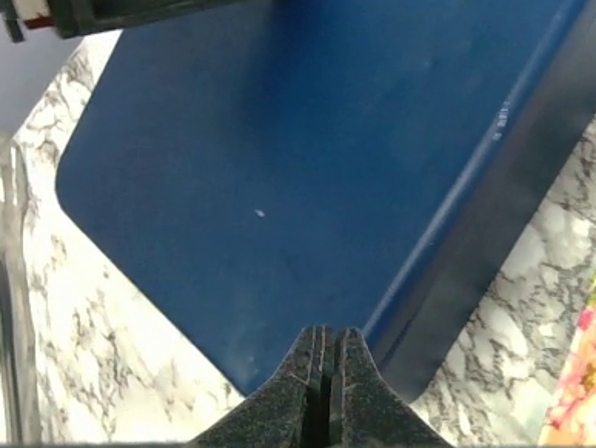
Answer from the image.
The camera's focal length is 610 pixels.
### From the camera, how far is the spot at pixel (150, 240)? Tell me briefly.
Somewhere near 0.246 m.

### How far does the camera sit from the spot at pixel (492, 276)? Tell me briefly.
Close to 0.226 m.

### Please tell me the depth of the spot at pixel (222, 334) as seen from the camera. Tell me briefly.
0.216 m or so.

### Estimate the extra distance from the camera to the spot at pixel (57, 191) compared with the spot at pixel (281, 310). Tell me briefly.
0.081 m.

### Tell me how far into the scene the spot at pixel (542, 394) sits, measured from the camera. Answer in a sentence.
The spot at pixel (542, 394) sits about 0.211 m away.

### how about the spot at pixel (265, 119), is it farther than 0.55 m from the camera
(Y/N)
N

